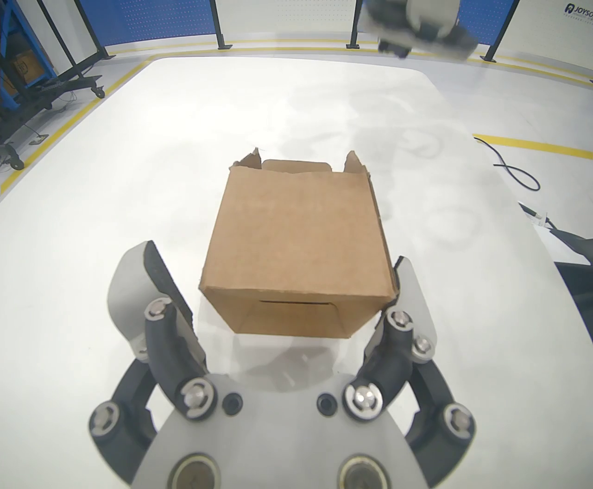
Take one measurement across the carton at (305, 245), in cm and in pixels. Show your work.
Real size ≈ 8.3 cm
Opposite edges: (208, 247), (386, 244)
Size in pixels = √((386 - 208)² + (247 - 244)²) = 178 px
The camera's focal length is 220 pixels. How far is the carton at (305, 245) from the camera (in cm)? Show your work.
Depth = focal length · real size / size in pixels = 220 · 8.3 / 178 = 10.3 cm
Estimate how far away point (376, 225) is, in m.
0.110
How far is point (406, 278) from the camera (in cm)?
10.0
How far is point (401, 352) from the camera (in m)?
0.071
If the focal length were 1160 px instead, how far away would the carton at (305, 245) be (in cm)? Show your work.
Depth = focal length · real size / size in pixels = 1160 · 8.3 / 178 = 54.1 cm
